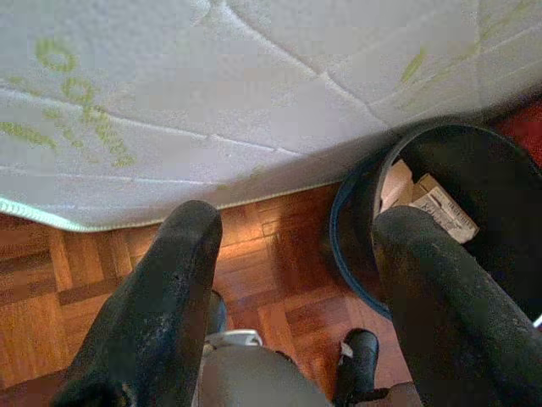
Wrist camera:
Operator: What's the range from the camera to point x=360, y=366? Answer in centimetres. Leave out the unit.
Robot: 60.1
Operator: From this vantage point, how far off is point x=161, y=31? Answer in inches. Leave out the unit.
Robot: 6.3
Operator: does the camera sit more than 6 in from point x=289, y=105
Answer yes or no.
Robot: Yes.
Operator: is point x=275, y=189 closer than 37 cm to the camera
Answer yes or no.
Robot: No.
